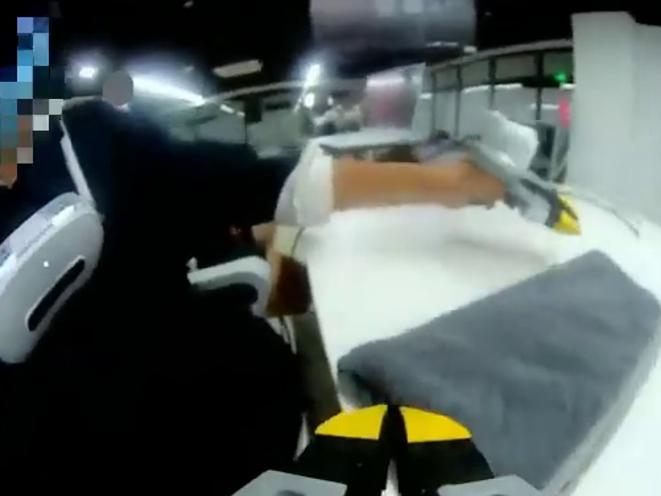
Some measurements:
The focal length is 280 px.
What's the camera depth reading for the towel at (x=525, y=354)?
Roughly 16.8 centimetres.
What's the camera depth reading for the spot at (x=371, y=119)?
Roughly 97.4 centimetres.
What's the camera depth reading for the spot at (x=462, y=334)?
Roughly 20.0 centimetres.
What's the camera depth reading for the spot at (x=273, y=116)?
Roughly 483.7 centimetres.
